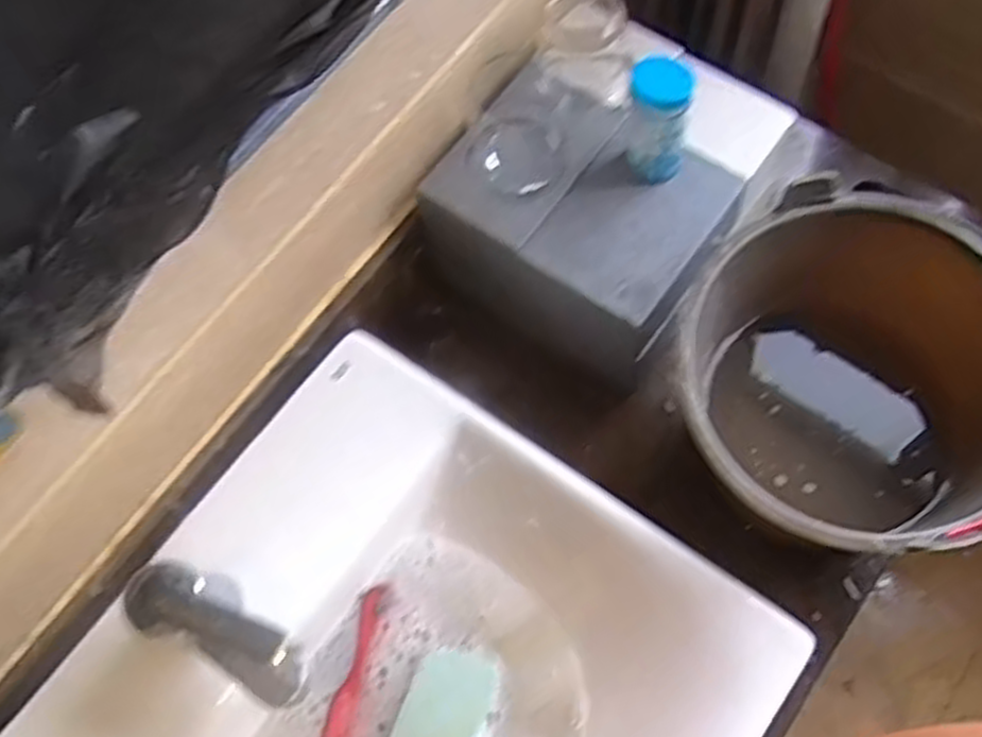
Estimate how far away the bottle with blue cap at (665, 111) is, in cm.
65.2
